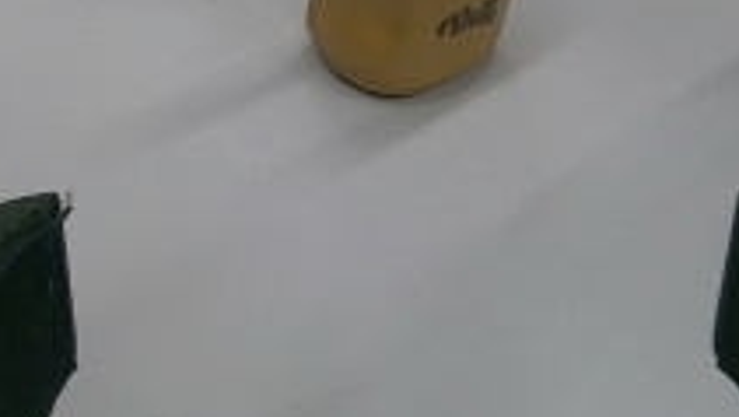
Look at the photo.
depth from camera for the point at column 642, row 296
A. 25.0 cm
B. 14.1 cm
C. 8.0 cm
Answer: A.
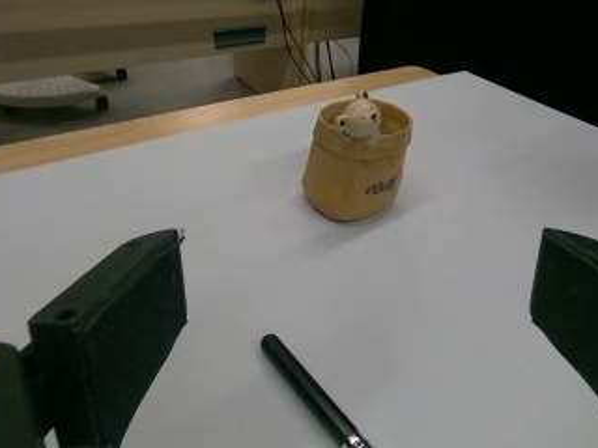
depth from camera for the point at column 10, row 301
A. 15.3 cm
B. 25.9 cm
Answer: B.
